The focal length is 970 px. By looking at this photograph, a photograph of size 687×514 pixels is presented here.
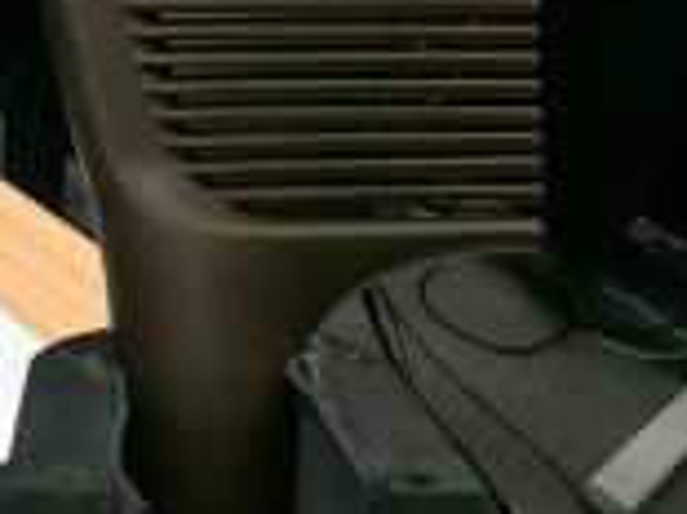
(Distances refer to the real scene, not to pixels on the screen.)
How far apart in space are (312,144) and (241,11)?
12 millimetres

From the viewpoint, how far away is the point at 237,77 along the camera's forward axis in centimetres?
8.0

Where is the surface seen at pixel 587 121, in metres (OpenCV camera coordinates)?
(0.363, -0.204, 1.650)

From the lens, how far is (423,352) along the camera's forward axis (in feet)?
5.265

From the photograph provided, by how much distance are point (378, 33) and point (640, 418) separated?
1593mm

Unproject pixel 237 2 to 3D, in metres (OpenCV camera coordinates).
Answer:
(-0.009, -0.020, 0.079)

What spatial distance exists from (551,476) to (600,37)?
2.232 ft

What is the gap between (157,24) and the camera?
3.06 inches

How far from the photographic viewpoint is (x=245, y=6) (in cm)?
7.9

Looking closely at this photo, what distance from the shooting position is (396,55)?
8.4 cm

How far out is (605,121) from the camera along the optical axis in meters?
1.611

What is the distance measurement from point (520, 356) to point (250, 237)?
1613mm

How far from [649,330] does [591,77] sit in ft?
1.503

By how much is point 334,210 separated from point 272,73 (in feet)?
0.040

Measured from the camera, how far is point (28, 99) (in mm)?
1497

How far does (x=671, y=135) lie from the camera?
4.825 ft

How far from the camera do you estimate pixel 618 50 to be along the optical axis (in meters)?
1.598

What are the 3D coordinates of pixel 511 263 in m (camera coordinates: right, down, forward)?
(0.295, 0.017, 1.892)
